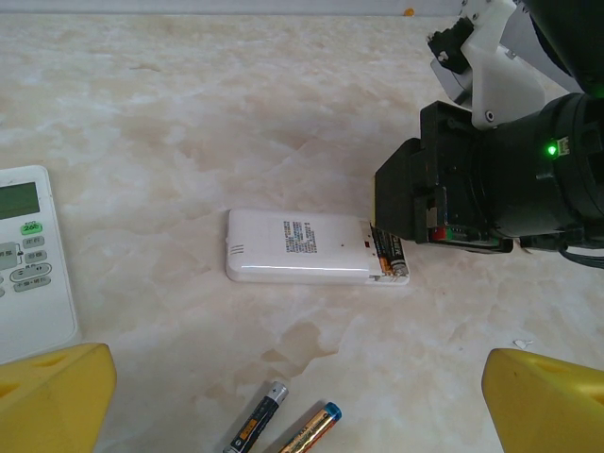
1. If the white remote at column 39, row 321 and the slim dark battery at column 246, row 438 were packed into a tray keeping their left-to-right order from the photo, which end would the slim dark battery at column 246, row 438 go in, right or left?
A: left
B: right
B
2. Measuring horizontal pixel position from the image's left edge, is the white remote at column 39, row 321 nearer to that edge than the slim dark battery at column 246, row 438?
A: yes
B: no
A
